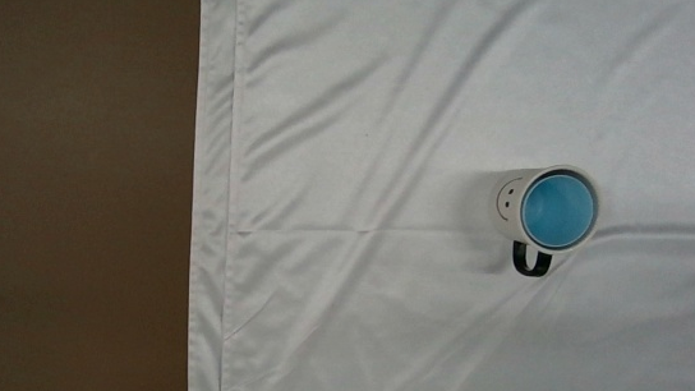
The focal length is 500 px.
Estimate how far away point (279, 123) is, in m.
0.585
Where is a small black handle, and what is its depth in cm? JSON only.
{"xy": [539, 268], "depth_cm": 55.1}
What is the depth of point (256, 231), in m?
0.600
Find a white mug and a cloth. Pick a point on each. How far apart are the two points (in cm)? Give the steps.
White mug: at (542, 207), depth ≈ 54.2 cm
Cloth: at (386, 69), depth ≈ 58.1 cm
Offset across the image ≈ 23.3 cm
Depth offset = 58.1 - 54.2 = 3.9 cm
Straight-line distance = sqrt(offset across the image^2 + depth offset^2) = sqrt(23.3^2 + 3.9^2) = 23.6 cm
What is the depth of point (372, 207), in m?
0.601
